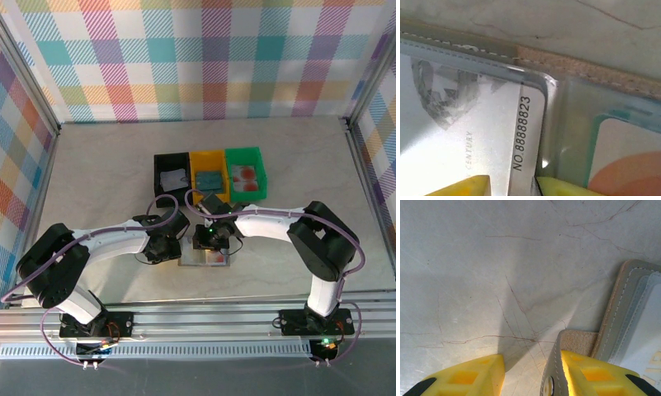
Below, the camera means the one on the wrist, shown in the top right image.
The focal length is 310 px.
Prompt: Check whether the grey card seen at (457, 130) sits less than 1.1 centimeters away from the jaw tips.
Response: No.

